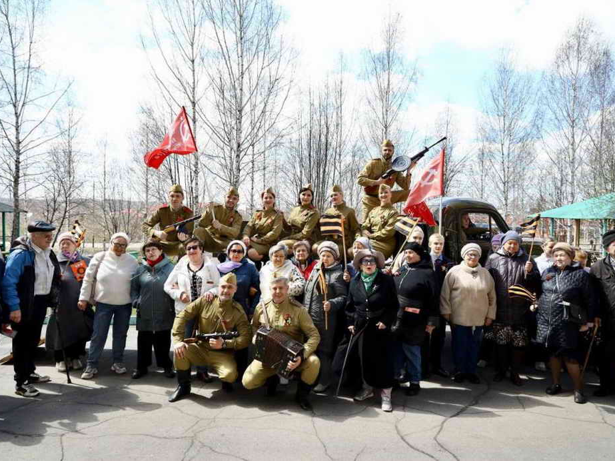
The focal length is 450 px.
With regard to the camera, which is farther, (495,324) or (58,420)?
(495,324)

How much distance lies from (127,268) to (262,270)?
1828mm

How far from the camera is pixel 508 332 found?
5654mm

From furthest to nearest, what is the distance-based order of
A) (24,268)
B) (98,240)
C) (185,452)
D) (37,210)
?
(98,240)
(37,210)
(24,268)
(185,452)

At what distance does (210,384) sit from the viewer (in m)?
5.51

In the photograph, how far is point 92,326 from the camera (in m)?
6.00

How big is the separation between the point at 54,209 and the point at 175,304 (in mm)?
15501

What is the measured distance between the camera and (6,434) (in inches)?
157

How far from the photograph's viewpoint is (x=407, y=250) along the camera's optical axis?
5.45 m

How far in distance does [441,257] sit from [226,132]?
8.84 meters

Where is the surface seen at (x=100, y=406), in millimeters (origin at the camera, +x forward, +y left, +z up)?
(4710, 2187, -1859)

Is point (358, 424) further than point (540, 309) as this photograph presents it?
No

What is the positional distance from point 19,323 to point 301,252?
324 cm

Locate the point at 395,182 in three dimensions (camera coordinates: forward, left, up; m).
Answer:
(8.34, -1.64, 0.90)

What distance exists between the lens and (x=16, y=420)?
4.29 metres

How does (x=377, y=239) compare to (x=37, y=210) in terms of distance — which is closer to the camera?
(x=377, y=239)

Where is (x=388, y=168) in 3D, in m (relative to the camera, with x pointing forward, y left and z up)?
(8.22, -1.48, 1.15)

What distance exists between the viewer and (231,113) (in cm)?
1306

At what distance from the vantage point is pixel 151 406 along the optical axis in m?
4.73

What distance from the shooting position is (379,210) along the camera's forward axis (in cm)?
719

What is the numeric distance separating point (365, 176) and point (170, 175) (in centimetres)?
945

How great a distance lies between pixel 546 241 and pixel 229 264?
4392mm

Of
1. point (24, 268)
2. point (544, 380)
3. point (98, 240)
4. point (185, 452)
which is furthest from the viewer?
point (98, 240)
